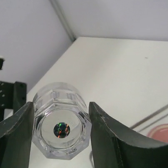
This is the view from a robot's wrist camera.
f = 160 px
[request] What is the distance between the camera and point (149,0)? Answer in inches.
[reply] 23.8
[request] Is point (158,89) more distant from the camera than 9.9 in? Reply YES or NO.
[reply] YES
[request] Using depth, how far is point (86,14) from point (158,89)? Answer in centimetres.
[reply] 51.4
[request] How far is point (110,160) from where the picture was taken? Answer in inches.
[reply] 3.0
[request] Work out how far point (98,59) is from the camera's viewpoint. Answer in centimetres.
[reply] 77.0
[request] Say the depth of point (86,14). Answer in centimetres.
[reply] 82.6
